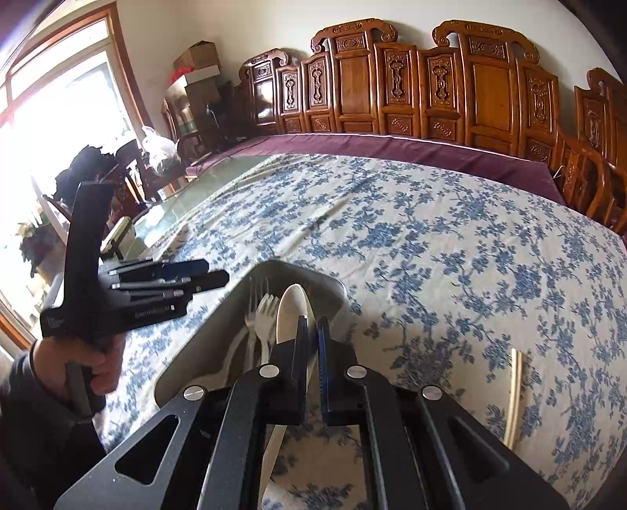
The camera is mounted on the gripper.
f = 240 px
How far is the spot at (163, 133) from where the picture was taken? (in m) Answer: 1.548 m.
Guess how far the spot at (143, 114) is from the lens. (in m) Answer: 1.391 m.
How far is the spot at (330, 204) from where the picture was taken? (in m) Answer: 0.435 m.
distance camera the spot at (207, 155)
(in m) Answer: 1.452 m.
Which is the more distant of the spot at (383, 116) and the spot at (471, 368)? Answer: The spot at (383, 116).
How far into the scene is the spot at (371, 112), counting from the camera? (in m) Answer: 1.043 m.
